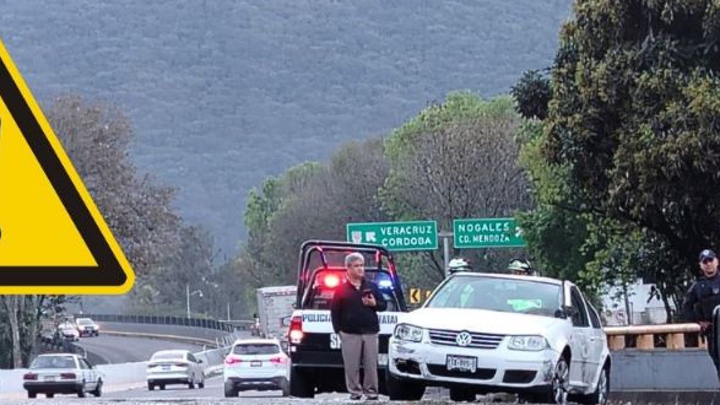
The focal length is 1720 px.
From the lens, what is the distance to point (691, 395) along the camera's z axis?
2281cm

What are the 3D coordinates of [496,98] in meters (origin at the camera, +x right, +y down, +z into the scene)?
(6.11, -4.65, 77.26)

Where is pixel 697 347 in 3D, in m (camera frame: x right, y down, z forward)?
(4.83, 2.08, 24.73)

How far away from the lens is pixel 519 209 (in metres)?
63.6

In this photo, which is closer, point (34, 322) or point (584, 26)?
point (584, 26)

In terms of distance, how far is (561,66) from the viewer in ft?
95.9

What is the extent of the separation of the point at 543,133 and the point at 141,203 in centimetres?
2969

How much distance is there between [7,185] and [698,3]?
2195 centimetres

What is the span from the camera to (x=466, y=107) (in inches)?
2991

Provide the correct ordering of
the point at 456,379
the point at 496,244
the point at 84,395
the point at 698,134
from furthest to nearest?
the point at 496,244 > the point at 84,395 > the point at 698,134 > the point at 456,379

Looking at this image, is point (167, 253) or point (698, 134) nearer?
point (698, 134)

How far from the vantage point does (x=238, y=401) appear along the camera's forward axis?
19.4 meters

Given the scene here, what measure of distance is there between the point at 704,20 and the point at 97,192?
105ft

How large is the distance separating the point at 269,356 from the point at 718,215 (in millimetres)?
14834

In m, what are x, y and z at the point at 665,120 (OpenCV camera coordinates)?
(4.65, -1.24, 26.31)

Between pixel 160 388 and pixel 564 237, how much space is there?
22.3m

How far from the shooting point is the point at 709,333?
16394mm

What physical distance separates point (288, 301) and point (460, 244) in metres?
7.76

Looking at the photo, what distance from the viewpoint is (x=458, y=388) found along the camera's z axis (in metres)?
18.9

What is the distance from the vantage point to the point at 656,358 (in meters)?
24.4

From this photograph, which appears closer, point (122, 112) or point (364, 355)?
point (364, 355)

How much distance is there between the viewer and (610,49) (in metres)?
27.8

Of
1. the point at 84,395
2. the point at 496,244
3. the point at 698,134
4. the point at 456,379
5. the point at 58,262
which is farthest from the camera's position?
the point at 496,244
